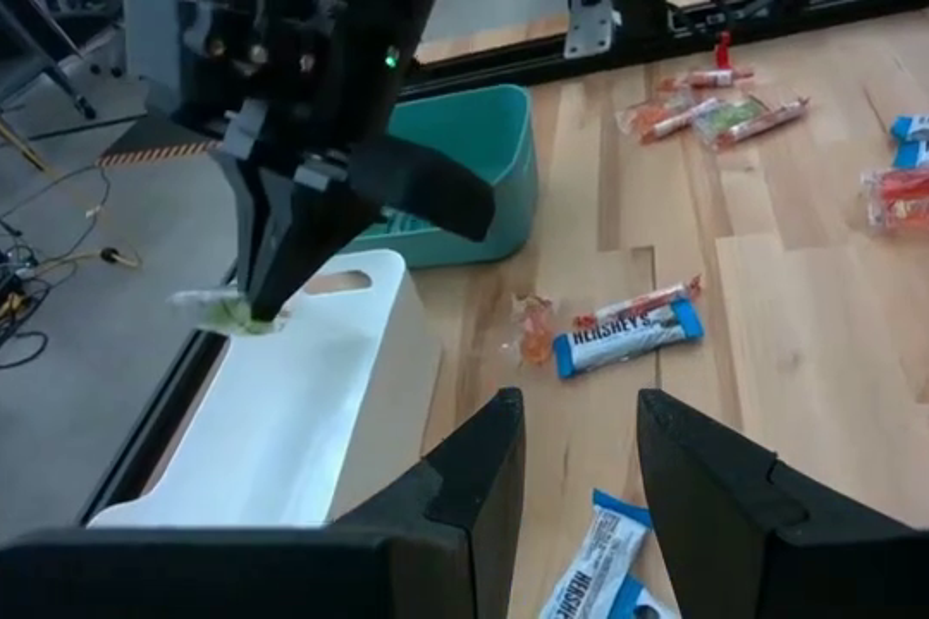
To center the teal bin at pixel (470, 122) on the tool axis, the gripper moves 6.5 cm to the left and 4.7 cm up.
The approach depth from the fingertips to the teal bin at pixel (470, 122) is about 42.1 cm.
